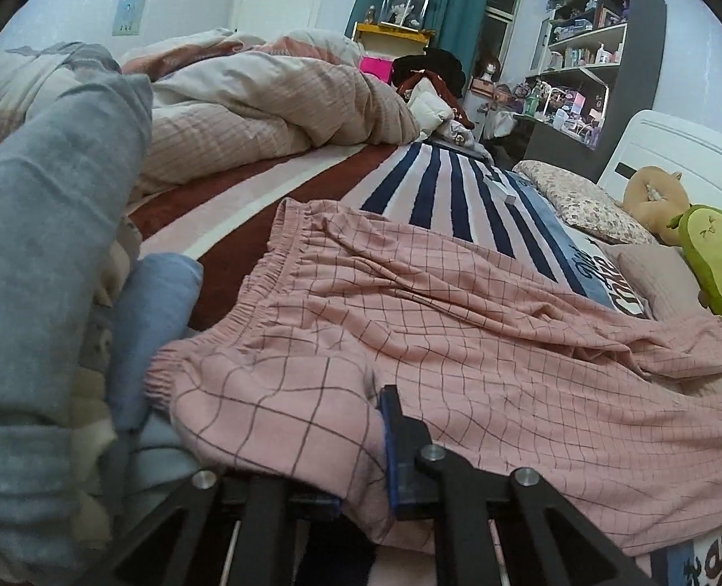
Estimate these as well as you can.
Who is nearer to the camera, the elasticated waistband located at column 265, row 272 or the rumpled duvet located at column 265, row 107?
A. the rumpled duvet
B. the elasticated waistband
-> B
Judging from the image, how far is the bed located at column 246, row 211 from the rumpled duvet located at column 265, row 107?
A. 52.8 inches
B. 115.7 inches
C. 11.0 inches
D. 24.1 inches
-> C
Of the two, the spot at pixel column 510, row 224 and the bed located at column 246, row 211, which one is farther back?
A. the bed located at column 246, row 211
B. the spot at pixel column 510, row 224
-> B
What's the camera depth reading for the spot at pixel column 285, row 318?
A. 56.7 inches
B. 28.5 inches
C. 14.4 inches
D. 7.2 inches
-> D
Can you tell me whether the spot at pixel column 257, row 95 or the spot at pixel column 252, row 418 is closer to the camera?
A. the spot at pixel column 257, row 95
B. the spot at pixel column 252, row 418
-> B
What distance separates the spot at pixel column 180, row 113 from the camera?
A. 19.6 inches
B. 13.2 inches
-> B
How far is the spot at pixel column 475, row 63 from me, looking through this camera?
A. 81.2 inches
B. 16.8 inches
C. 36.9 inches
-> A
